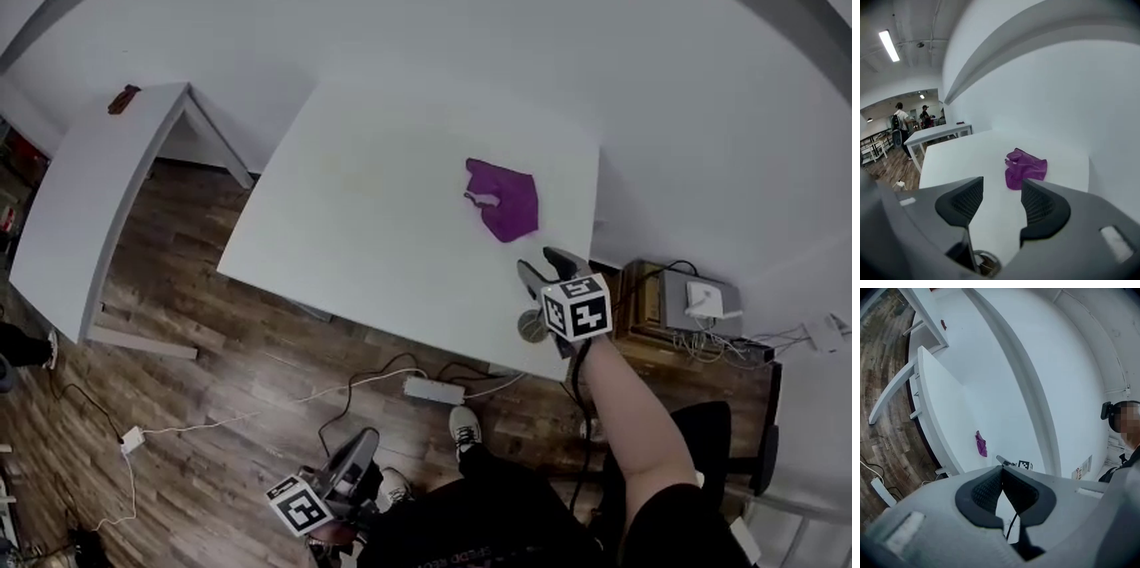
Does the cloth at (1023,168) fall at a range of less than 50 cm from the camera? Return a boolean.
True

Camera distance of pixel (1024,86)? No need to be exact.
42 cm.

What's the distance to pixel (962,76) from the camera position? No need to be exact.
88 cm.

Pixel (1018,183) is how far from the camera? No need to be exact.
21 cm.

